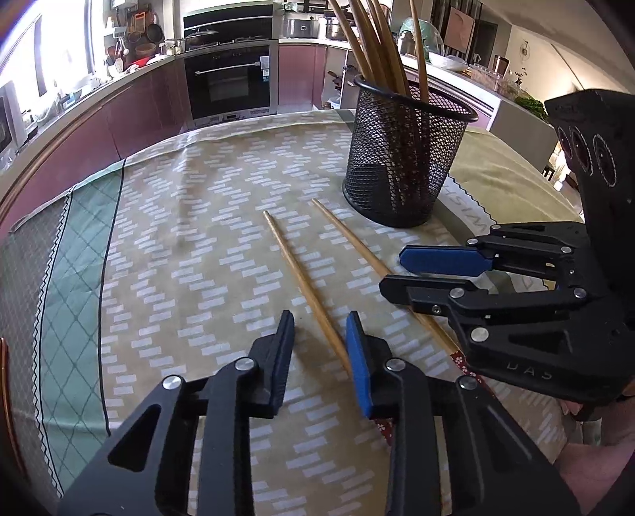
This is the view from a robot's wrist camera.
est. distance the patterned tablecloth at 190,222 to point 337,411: 159 millimetres
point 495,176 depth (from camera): 257 millimetres
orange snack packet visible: No
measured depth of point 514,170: 285 millimetres
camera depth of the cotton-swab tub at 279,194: Can't see any cotton-swab tub
